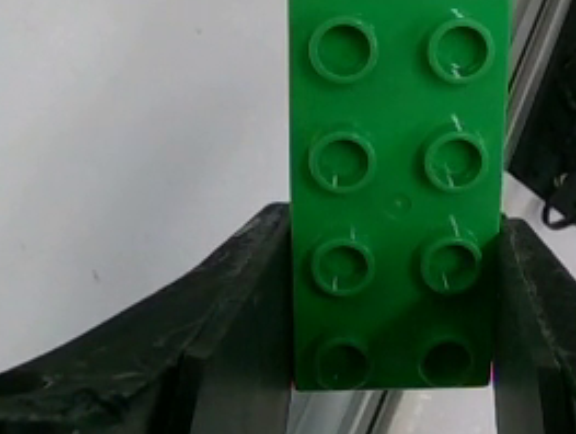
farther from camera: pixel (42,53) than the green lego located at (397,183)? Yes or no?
yes
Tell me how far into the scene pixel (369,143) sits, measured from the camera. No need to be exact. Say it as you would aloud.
twelve centimetres
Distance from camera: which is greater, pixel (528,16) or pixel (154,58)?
pixel (528,16)
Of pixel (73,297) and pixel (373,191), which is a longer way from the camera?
pixel (73,297)
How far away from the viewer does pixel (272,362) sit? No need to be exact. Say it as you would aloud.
twelve centimetres
